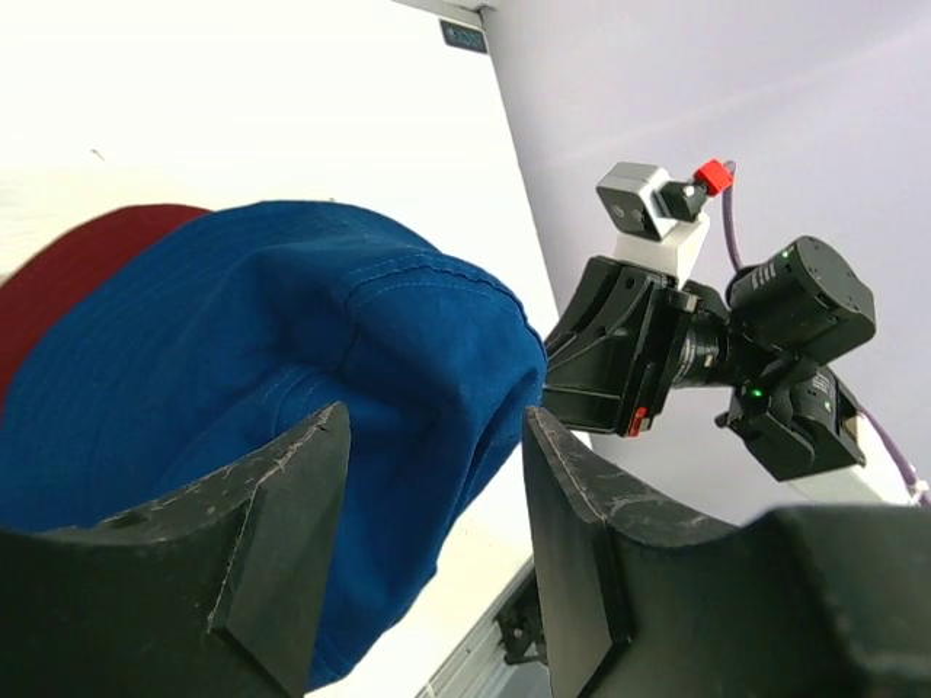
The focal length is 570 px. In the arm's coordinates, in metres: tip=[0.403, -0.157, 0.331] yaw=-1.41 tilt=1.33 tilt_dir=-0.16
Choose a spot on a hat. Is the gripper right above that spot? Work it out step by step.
Hat: pixel (156, 330)
Spot straight below the gripper: (243, 444)
Gap right in the picture ≈ -0.017 m
Gap up in the picture ≈ 0.047 m
Picture right, in the arm's axes = (cos(yaw), sin(yaw)) = (cos(-1.41), sin(-1.41)) = (0.160, -0.987)
Picture up, in the arm's axes = (-sin(yaw), cos(yaw)) = (0.987, 0.160)
Move = gap right · picture right + gap up · picture up = -0.017 · (0.160, -0.987) + 0.047 · (0.987, 0.160) = (0.044, 0.024) m
Goal = tip + move = (0.403, -0.157) + (0.044, 0.024) = (0.447, -0.133) m
Length of the move = √(0.044² + 0.024²) = 0.050 m
Lined up (within 0.02 m)? 0.050 ≥ 0.02, so no
